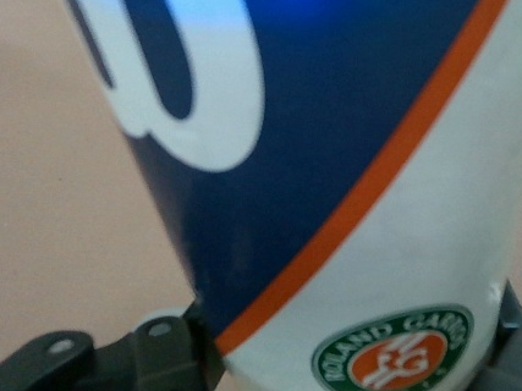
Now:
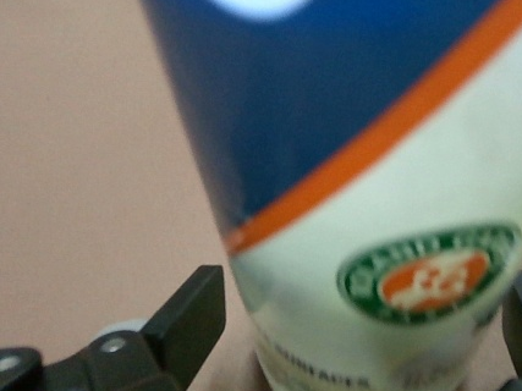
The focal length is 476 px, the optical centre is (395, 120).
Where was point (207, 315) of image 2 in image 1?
on the gripper
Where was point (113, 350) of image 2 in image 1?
on the gripper
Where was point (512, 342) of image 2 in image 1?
on the gripper
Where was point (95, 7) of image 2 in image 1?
hidden
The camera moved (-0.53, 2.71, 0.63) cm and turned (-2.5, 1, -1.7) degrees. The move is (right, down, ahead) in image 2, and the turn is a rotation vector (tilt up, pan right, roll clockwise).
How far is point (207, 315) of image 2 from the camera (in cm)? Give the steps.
Match in image 1: it moves with the camera, so can't triangulate
Depth ~ 13.7 cm
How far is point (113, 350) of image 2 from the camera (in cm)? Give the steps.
Match in image 1: it moves with the camera, so can't triangulate
Depth ~ 10.2 cm
